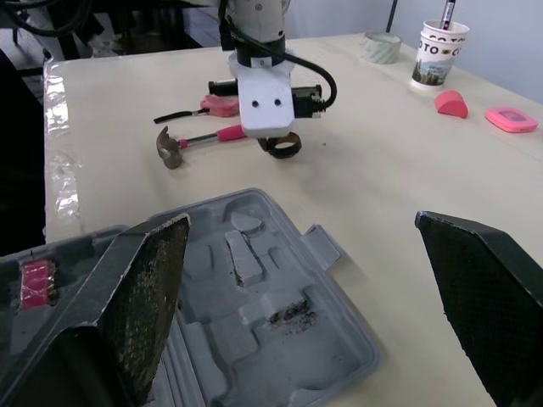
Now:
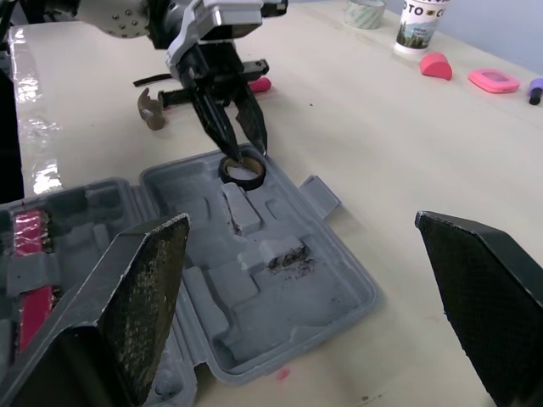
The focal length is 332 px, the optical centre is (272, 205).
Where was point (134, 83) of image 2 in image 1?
[154, 120]
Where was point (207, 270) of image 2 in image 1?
[208, 323]
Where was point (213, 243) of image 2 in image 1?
[216, 293]
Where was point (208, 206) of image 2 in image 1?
[214, 253]
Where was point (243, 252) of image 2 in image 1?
[245, 305]
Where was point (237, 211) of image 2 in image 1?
[240, 261]
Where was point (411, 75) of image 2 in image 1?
[426, 112]
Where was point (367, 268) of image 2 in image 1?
[370, 324]
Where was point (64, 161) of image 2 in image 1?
[85, 199]
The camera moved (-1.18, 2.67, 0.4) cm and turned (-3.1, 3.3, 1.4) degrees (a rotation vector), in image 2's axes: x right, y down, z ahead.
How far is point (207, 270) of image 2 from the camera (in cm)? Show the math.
In image 1: (208, 323)
Lens distortion: small
Corrected for the turn = (208, 323) rotated by (3.1, -3.3, -1.4) degrees = (192, 306)
Parallax in y = 306 − 270 = 36 px
Pixels from centre = 306 − 205 = 101 px
Depth = (focal length × move down − pixels from centre × move ahead) / parallax = (332 × 2.67 − 101 × 0.4) / 36 = (886.44 − 40.4) / 36 = 846.04 / 36 = 23.5 cm
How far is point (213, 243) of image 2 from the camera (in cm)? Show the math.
In image 1: (216, 293)
Lens distortion: small
Corrected for the turn = (216, 293) rotated by (3.1, -3.3, -1.4) degrees = (199, 276)
Parallax in y = 276 − 243 = 33 px
Pixels from centre = 276 − 205 = 71 px
Depth = (focal length × move down − pixels from centre × move ahead) / parallax = (332 × 2.67 − 71 × 0.4) / 33 = (886.44 − 28.4) / 33 = 858.04 / 33 = 26.0 cm
